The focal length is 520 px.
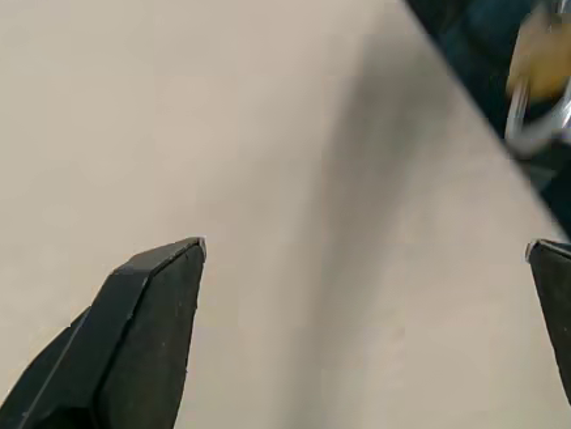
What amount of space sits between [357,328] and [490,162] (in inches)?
5.58

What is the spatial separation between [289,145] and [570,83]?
0.512 ft

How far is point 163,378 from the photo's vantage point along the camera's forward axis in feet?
0.257

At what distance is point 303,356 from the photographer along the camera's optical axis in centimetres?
18.6

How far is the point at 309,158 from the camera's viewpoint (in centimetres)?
25.7

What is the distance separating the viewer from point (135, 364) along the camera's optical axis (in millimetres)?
68

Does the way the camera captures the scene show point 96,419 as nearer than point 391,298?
Yes

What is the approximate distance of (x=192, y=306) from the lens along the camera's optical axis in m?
0.095

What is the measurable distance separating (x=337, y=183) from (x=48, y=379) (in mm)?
198

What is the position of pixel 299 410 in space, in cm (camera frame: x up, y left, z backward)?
(-6.7, -0.5, -17.3)

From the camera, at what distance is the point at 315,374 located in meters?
0.182

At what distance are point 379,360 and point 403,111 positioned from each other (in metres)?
0.163

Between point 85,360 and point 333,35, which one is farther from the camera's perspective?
point 333,35

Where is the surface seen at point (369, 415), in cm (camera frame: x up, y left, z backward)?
(-7.0, -2.9, -17.5)

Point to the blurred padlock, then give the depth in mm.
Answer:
(550,46), 123 mm

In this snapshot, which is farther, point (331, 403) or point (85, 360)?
point (331, 403)

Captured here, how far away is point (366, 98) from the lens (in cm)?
30.0

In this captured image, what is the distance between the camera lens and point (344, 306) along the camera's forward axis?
20.3cm
